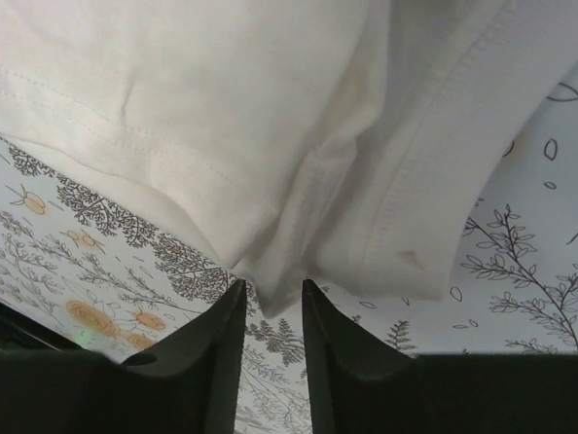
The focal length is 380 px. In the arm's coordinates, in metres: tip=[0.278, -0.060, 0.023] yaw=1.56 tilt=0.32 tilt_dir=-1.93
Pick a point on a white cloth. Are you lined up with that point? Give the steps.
White cloth: at (325, 138)
Where the gripper would land: (273, 286)
Gap right in the picture ≈ 0.016 m
Gap up in the picture ≈ 0.069 m
Picture right, in the arm's axes = (cos(yaw), sin(yaw)) = (cos(1.56), sin(1.56)) = (0.011, 1.000)
Picture up, in the arm's axes = (-sin(yaw), cos(yaw)) = (-1.000, 0.011)
Move = gap right · picture right + gap up · picture up = 0.016 · (0.011, 1.000) + 0.069 · (-1.000, 0.011) = (-0.069, 0.017) m
New position = tip + move = (0.278, -0.060) + (-0.069, 0.017) = (0.209, -0.043) m
Distance to move = √((-0.069)² + 0.017²) = 0.071 m
Lined up (within 0.02 m)? 0.071 ≥ 0.02, so no
